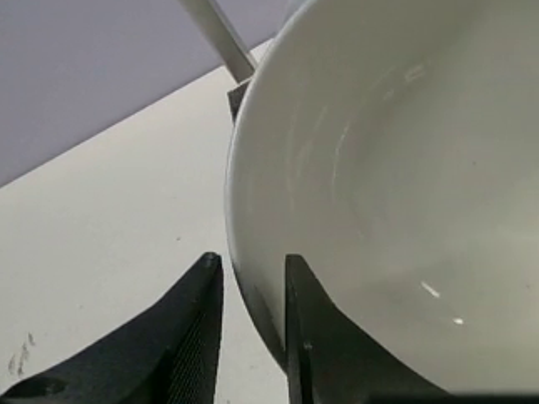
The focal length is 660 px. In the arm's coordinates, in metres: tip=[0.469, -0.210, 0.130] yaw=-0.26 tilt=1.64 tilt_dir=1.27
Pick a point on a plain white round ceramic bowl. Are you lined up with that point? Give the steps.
Plain white round ceramic bowl: pixel (526, 139)
Where the gripper would land if lowered vertically: (257, 273)
Gap right in the picture ≈ 0.065 m
Gap up in the picture ≈ 0.042 m
Picture right, in the arm's axes = (cos(yaw), sin(yaw)) = (cos(-0.26), sin(-0.26)) = (0.966, -0.257)
Picture up, in the arm's axes = (-sin(yaw), cos(yaw)) = (0.257, 0.966)
Move = gap right × picture right + gap up × picture up = 0.065 × (0.966, -0.257) + 0.042 × (0.257, 0.966) = (0.074, 0.024) m
Target = tip + move = (0.469, -0.210) + (0.074, 0.024) = (0.543, -0.186) m
Length of the move = √(0.074² + 0.024²) = 0.078 m
Lined up (within 0.02 m)? 0.078 ≥ 0.02, so no
